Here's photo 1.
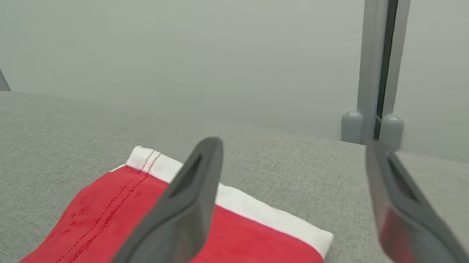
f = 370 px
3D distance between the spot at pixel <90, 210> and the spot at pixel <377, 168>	190 mm
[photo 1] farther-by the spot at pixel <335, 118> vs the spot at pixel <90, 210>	413 mm
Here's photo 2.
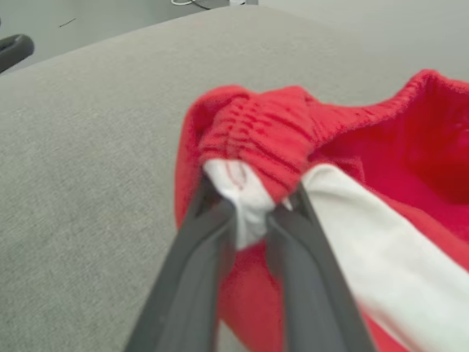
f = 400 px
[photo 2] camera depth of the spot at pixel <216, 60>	417 mm
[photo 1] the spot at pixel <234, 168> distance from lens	340 mm
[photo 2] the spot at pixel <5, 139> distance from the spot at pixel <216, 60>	213 mm
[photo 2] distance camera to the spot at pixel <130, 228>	264 mm
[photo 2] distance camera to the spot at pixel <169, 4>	1486 mm
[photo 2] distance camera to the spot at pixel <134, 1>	1553 mm
